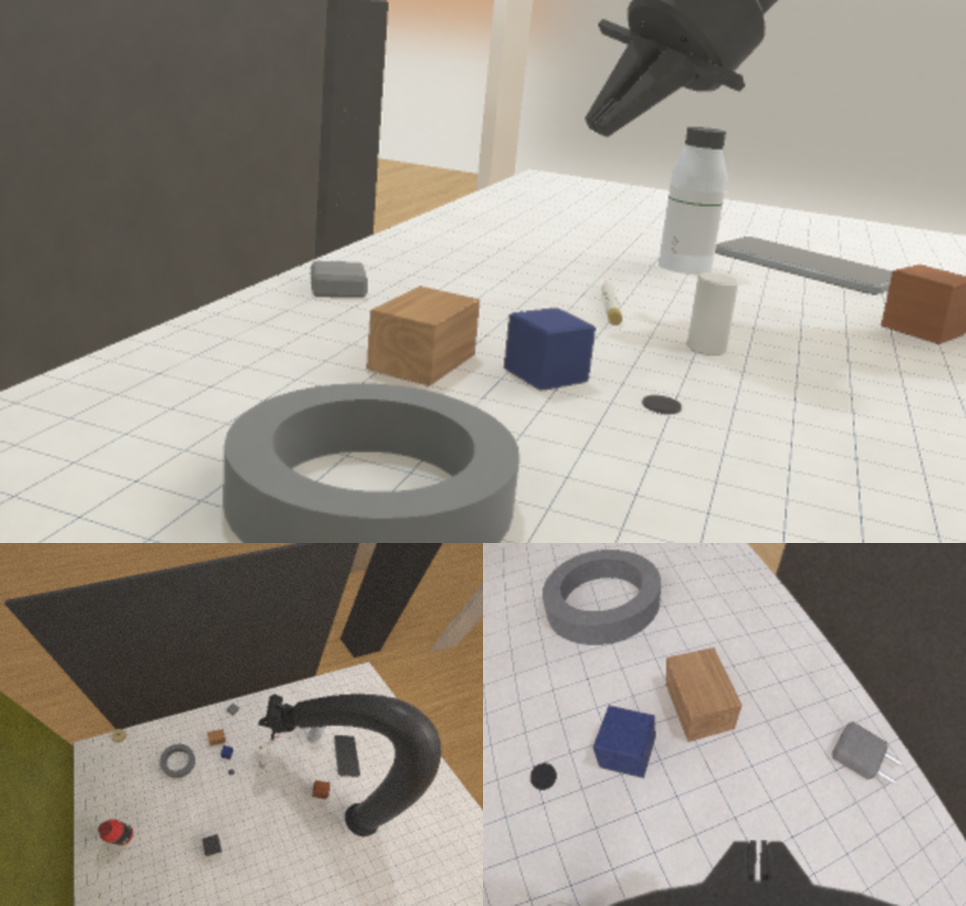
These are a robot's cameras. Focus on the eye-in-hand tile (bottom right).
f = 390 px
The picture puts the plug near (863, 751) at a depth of 28.0 centimetres.
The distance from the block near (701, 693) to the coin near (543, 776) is 12.5 centimetres.
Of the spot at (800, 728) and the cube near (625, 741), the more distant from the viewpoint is the spot at (800, 728).
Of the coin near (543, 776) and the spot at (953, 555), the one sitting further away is the spot at (953, 555).
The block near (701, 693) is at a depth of 26.4 centimetres.
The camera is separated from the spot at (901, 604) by 60.0 centimetres.
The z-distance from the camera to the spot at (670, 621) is 34.2 centimetres.
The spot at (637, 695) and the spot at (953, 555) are 49.5 centimetres apart.
